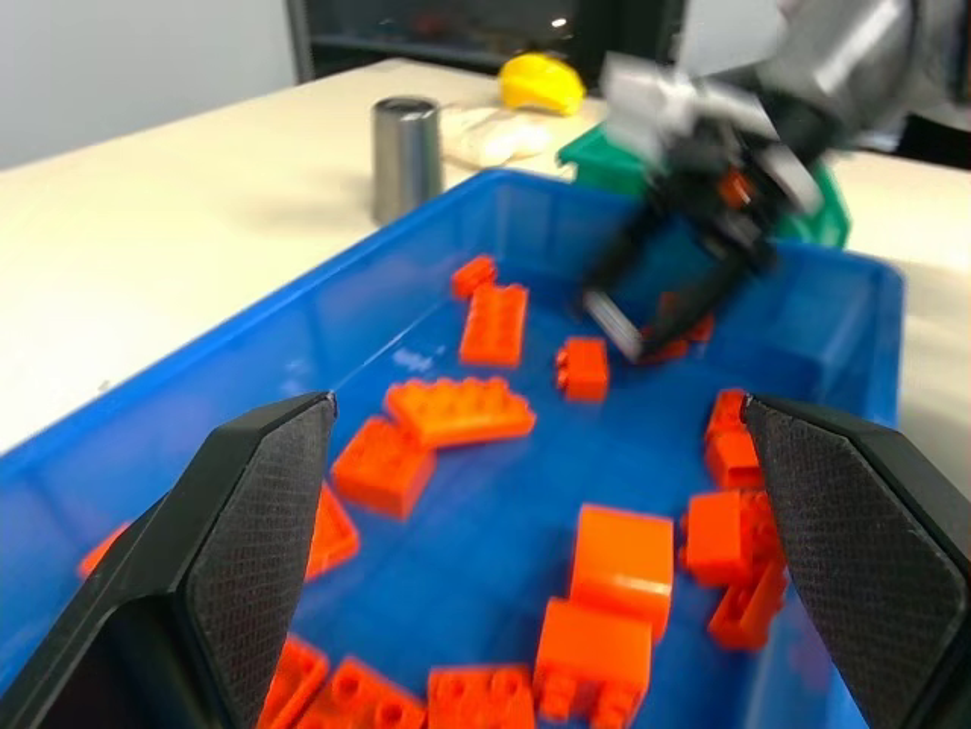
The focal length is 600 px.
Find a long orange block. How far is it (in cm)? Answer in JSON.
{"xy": [446, 410], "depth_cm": 24.1}
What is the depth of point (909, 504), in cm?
6.4
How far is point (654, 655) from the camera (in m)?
0.19
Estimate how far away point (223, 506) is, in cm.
6.4
